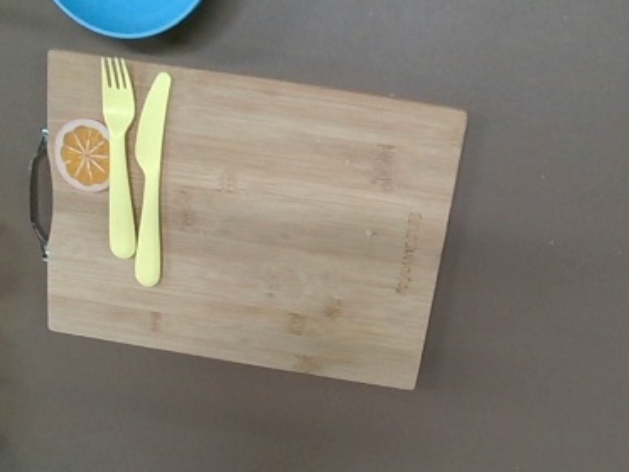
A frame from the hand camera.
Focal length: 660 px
Input: I'd like the distance from the camera to the spot at pixel (499, 49). I need it in inches. Number only.
Output: 19.7
Input: 32 in: is the spot at pixel (167, 366) farther than that from the camera? Reply YES or NO.
Output: NO
Input: Find the distance between the spot at pixel (304, 422) and the camera. I need it in inches. Number only.
Output: 23.1
Input: Tell me the distance from the viewpoint to the spot at pixel (626, 467). I need it in inches. Number only.
Output: 22.1
